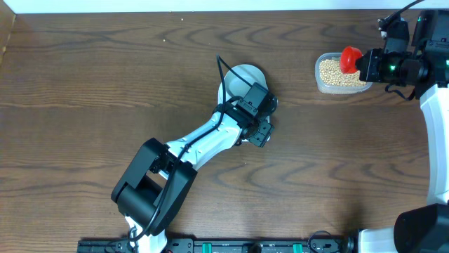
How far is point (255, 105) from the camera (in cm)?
69.0
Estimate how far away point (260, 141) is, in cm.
80.5
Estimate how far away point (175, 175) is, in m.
0.46
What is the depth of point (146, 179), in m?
0.51
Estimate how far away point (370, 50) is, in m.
0.63
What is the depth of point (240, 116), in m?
0.64
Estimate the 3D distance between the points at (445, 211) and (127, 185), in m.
0.43
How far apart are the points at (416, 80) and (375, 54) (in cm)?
14.7
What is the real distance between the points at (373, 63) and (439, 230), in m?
0.35
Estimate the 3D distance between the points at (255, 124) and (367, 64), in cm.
26.9
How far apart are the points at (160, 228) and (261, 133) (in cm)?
39.6
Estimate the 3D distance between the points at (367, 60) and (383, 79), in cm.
5.1
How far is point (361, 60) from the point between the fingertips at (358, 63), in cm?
2.3
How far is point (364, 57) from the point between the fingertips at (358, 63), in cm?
3.5
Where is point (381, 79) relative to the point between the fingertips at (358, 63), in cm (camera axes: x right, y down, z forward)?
1.0, 4.9, -8.9
